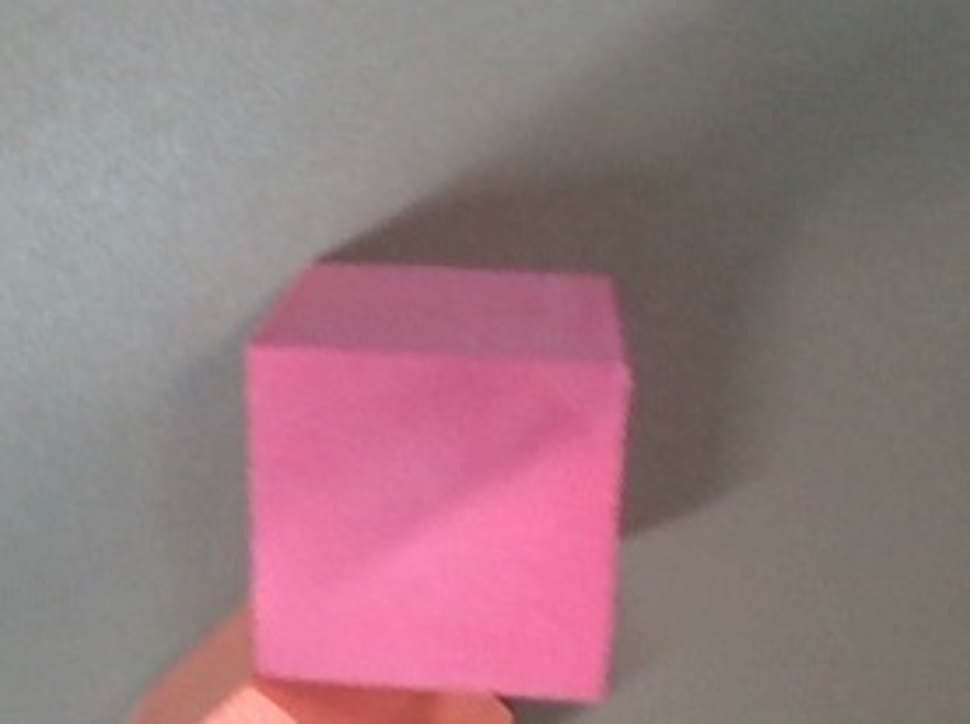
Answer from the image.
Q: How wide is the small matte pink foam cube at pixel (439, 410) from the gripper's point of view? [cm] Roughly is fine.
A: 6 centimeters
Q: Guess how far the small matte pink foam cube at pixel (439, 410) is from the lens. [cm] Roughly is fine.
A: 21 centimeters
